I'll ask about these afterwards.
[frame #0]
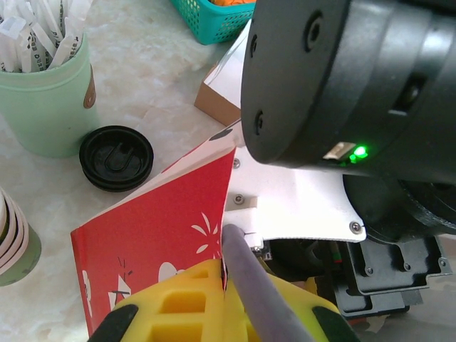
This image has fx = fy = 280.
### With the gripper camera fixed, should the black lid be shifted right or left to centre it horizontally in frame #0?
right

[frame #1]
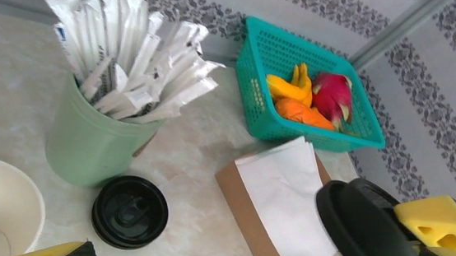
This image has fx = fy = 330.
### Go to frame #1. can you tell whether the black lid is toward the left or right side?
left

